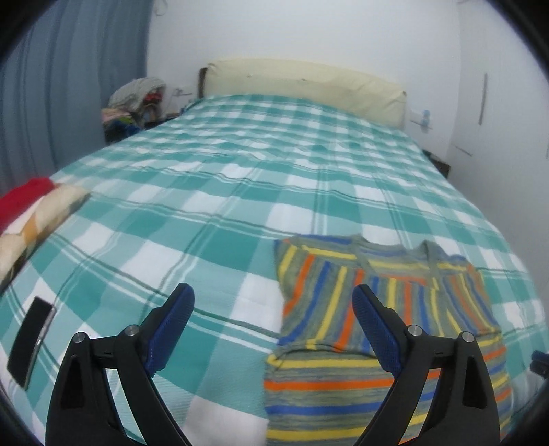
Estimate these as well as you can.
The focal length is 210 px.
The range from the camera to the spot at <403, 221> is 39.5 centimetres.
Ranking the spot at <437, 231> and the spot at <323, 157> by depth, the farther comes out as the spot at <323, 157>.
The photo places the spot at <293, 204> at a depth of 41.6 centimetres.
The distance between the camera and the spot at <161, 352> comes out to 6.3 centimetres.
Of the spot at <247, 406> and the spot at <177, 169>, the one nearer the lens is the spot at <247, 406>.
